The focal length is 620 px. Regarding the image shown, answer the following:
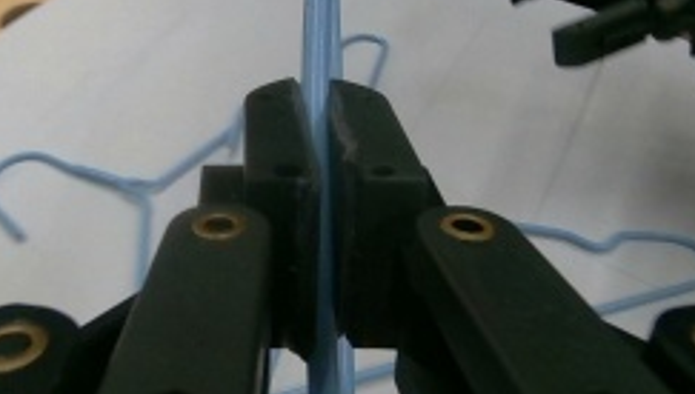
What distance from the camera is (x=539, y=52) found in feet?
1.601

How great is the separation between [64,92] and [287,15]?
0.592 ft

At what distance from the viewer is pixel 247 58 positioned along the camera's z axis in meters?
0.444

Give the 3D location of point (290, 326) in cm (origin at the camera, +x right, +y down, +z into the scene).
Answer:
(-0.8, 1.9, 9.0)

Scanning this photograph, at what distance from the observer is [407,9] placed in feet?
1.650

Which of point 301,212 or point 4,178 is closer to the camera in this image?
point 301,212

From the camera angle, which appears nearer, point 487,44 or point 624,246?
point 624,246

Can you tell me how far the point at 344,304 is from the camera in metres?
0.090

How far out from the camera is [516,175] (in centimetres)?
40.9

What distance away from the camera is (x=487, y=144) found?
0.423 metres

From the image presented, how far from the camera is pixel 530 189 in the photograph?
40.3 cm

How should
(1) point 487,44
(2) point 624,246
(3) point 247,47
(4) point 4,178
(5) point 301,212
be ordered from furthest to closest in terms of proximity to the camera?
(1) point 487,44 → (3) point 247,47 → (2) point 624,246 → (4) point 4,178 → (5) point 301,212

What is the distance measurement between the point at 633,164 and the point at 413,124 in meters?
0.144

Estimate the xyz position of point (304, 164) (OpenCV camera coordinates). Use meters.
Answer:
(-0.006, -0.005, 0.091)

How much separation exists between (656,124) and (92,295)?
385 millimetres

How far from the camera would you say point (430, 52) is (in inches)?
18.63

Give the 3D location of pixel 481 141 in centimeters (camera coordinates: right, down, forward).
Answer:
(8.7, -3.7, 42.3)

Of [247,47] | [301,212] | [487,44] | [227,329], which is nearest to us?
[227,329]

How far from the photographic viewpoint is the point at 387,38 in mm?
478

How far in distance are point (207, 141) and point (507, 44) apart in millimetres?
246

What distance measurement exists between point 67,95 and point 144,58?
0.207 ft

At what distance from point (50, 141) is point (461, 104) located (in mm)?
277

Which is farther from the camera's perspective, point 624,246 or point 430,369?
point 624,246
